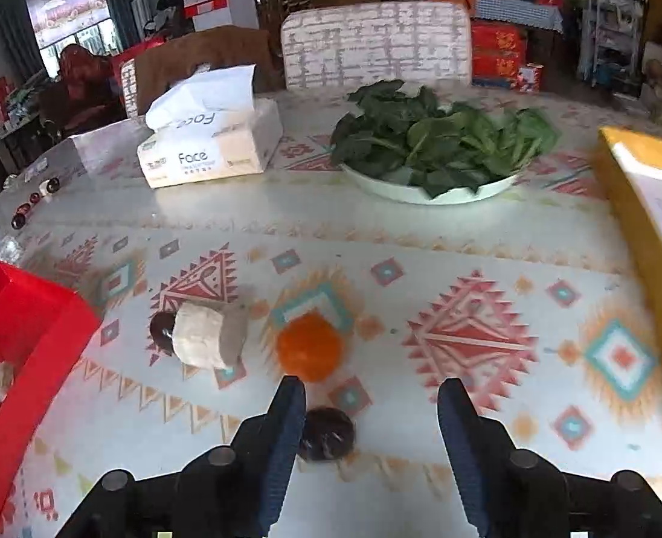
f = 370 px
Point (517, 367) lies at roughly 6.7 in from the camera.
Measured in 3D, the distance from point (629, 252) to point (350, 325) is 8.4 in.
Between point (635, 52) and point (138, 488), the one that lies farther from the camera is point (635, 52).
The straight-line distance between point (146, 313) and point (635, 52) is 155.8 in.
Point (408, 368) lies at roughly 7.2 in from the camera.
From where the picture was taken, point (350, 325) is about 8.2 in away.
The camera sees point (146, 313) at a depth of 9.6 in.
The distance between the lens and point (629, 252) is 8.2 in.
